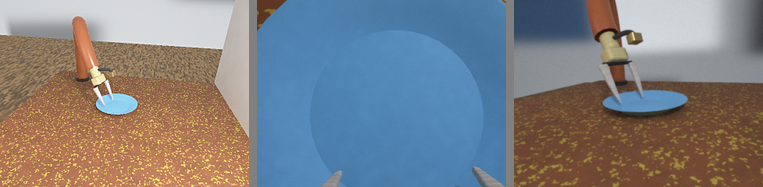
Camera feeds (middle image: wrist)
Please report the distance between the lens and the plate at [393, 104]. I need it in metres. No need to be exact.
0.16 m
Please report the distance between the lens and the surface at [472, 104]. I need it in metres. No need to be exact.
0.16 m
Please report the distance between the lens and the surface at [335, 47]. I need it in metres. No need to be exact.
0.17 m
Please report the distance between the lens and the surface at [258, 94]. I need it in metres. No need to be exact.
0.15 m
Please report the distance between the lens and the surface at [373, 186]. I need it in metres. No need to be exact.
0.15 m
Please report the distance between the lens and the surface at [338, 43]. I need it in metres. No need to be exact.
0.17 m
